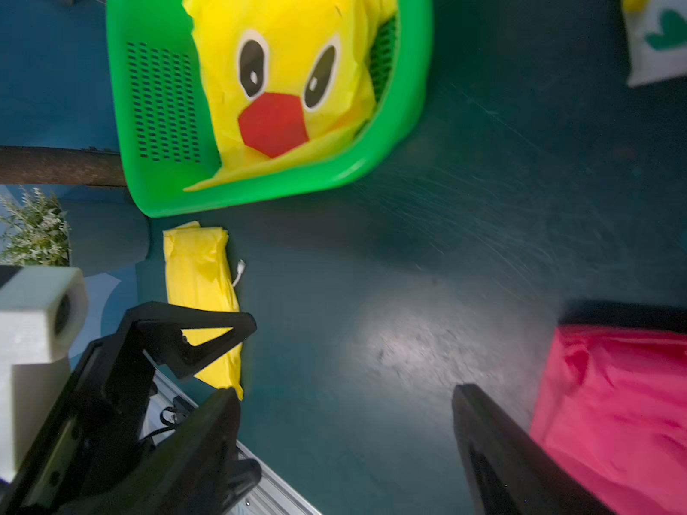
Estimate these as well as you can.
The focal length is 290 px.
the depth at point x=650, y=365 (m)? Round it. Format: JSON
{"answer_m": 0.16}
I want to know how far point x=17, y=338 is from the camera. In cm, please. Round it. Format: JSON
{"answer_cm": 11}
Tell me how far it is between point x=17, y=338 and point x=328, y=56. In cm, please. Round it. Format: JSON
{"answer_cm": 25}
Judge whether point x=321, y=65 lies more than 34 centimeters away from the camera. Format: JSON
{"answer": false}
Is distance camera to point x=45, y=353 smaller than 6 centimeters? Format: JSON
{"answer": false}
